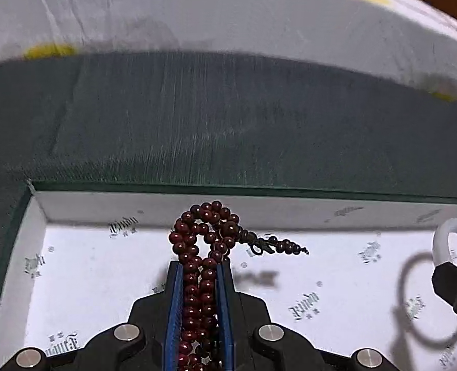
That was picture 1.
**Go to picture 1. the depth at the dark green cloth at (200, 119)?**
10.3 inches

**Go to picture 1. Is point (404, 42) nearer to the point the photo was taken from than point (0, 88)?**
No

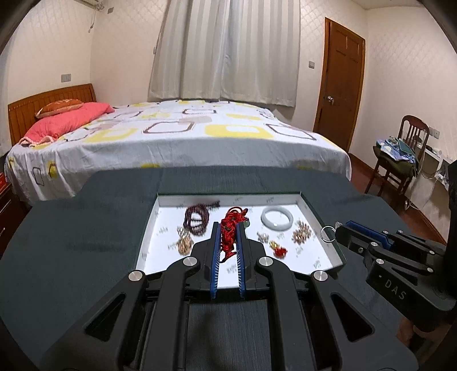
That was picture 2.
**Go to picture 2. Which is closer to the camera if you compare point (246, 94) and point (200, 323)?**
Point (200, 323)

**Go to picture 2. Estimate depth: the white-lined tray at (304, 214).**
14.4 inches

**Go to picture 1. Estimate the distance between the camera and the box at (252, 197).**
6.5 inches

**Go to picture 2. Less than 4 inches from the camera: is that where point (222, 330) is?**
No

